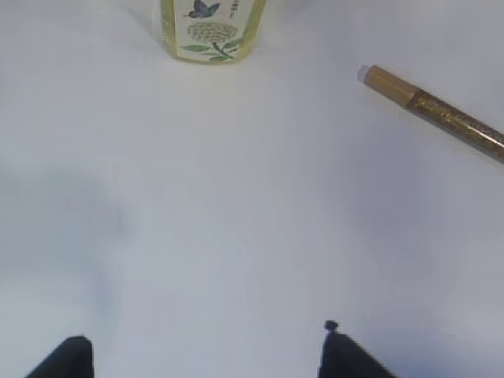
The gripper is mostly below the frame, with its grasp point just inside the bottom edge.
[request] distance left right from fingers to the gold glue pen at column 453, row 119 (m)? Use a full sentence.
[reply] The left-right offset of the gold glue pen at column 453, row 119 with respect to the end effector is 0.162 m right.
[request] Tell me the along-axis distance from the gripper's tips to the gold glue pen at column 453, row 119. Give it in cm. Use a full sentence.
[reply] The approach depth from the fingertips to the gold glue pen at column 453, row 119 is about 25.4 cm.
